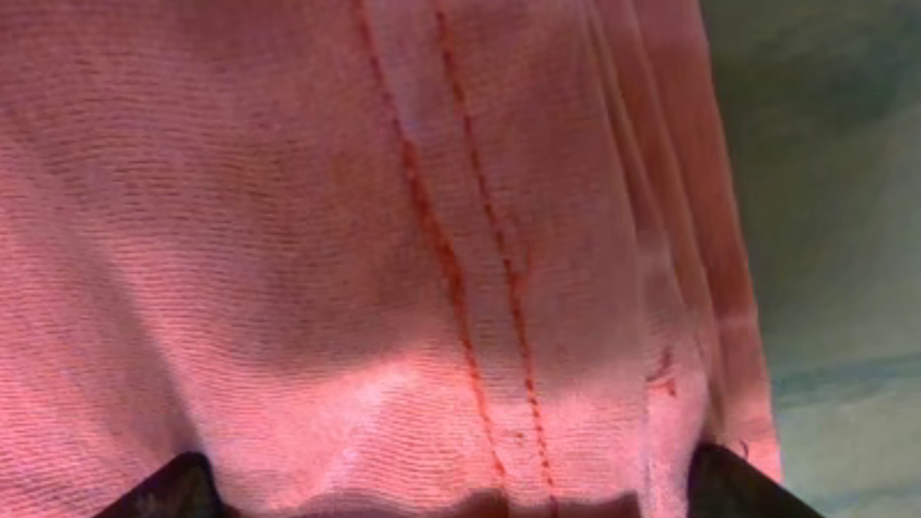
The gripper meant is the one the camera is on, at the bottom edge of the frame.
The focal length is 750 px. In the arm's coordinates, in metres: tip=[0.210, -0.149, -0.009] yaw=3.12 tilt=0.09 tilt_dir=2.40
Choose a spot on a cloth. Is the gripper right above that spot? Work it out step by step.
Cloth: at (219, 143)
Where the gripper would land: (444, 503)
Offset right in the image ≈ -0.021 m
Offset up in the image ≈ 0.050 m
Image right, in the arm's axes = (cos(yaw), sin(yaw)) = (cos(3.12), sin(3.12)) = (-1.000, 0.022)
Image up, in the arm's axes = (-sin(yaw), cos(yaw)) = (-0.022, -1.000)
Move = offset right × image right + offset up × image up = -0.021 × (-1.000, 0.022) + 0.050 × (-0.022, -1.000) = (0.020, -0.050) m
Target = tip + move = (0.210, -0.149) + (0.020, -0.050) = (0.230, -0.199) m
Length of the move = √(0.020² + (-0.050)²) = 0.054 m
Lined up (within 0.02 m)? 0.054 ≥ 0.02, so no
